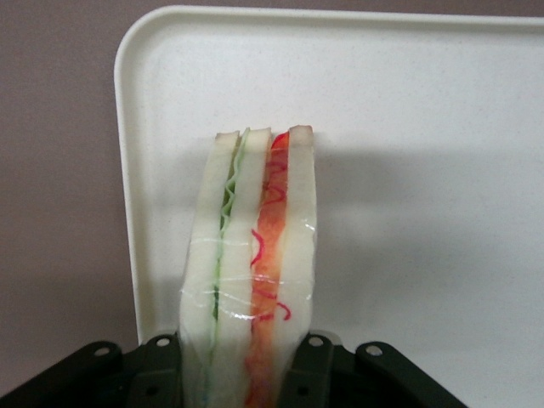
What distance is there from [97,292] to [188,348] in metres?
0.133

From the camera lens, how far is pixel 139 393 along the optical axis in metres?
0.086

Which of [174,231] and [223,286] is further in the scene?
[174,231]

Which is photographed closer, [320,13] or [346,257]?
[320,13]

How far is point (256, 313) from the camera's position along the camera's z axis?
0.346ft

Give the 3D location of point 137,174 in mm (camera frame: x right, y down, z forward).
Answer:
(-76, -19, 182)

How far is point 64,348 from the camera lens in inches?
8.67

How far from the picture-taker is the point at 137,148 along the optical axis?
0.589ft

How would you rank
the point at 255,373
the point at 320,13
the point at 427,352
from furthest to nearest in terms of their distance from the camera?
the point at 427,352 > the point at 320,13 > the point at 255,373

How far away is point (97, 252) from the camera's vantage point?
0.202 metres

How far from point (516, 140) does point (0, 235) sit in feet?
0.999

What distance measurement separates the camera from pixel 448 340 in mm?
212

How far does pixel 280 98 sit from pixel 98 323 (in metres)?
0.184

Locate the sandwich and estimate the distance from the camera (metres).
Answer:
[252,263], 0.112 metres

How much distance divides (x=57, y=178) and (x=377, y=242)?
0.190m

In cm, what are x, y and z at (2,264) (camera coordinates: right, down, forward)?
(-16.9, 3.5, 20.4)

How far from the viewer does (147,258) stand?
198 millimetres

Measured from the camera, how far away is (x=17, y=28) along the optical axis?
0.169m
